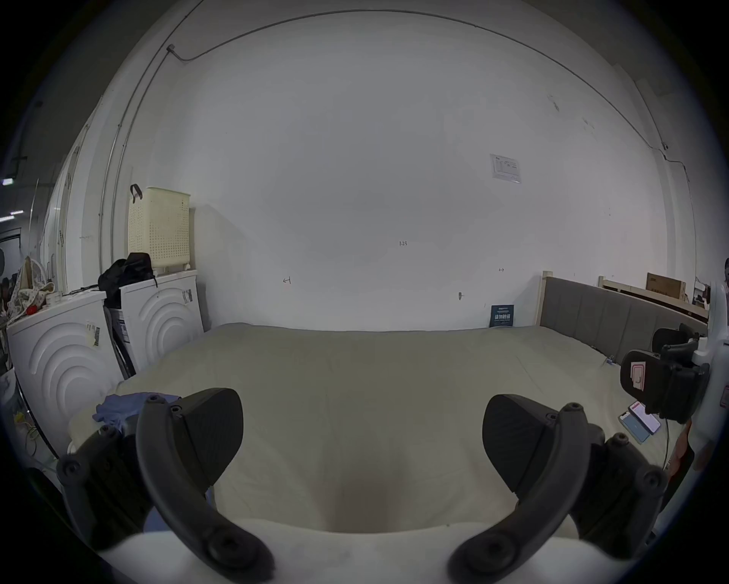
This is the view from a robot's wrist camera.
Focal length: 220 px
Q1. Taking point (390, 442) as the reference, how far behind it is point (363, 309) in depth?
A: 0.765 m
B: 0.361 m
A1. A

Q2. Tell me if point (396, 165) is beyond 0.7 m from the camera.
A: No
B: Yes
A2. B

Q3. what is distance between point (396, 165) and point (495, 344)
A: 1.034 m
B: 2.789 m
C: 0.629 m
D: 1.698 m
A3. A

